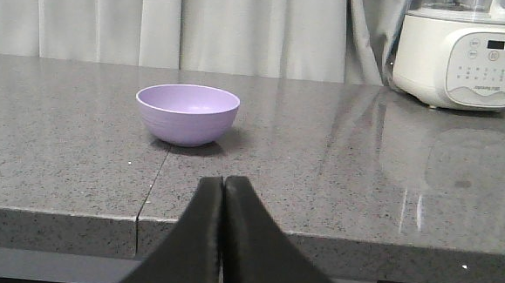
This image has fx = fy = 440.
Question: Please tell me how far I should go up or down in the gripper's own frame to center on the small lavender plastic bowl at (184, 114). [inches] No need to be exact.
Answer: down 5

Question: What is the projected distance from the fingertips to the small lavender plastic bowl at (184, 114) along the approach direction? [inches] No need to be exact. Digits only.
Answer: 14

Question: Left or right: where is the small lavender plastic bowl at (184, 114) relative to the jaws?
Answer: left

